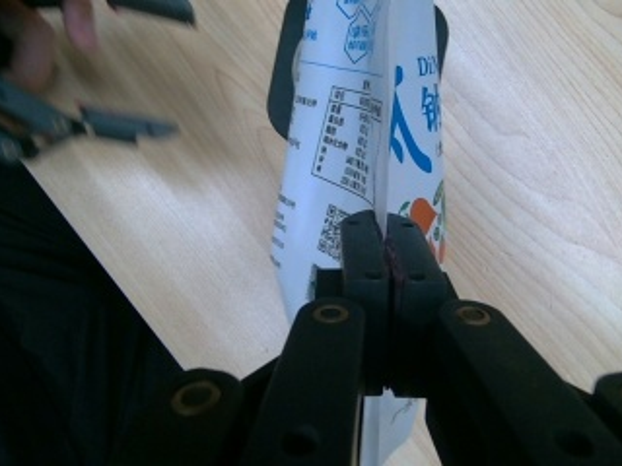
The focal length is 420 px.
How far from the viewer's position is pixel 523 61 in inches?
9.93

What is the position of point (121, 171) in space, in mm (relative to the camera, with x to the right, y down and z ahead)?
(-123, -40, 286)

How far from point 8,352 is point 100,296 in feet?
0.221

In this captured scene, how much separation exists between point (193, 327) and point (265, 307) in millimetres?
50

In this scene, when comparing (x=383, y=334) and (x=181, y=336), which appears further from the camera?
(x=181, y=336)

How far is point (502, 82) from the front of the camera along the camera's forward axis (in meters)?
0.254

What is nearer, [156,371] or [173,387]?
[173,387]

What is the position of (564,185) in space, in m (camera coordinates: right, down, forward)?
(0.159, -0.030, 0.252)

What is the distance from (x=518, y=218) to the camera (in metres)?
0.256

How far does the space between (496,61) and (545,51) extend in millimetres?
30

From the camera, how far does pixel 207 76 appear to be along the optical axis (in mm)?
276

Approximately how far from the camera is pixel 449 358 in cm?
6.6

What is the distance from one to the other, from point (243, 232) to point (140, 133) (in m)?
0.099

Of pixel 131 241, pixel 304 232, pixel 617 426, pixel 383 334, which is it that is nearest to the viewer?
pixel 617 426

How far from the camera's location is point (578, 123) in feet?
0.820

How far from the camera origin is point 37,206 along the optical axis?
331 mm

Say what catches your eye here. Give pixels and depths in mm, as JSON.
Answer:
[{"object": "pouch", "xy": [358, 146], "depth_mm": 132}]

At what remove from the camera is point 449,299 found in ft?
0.254
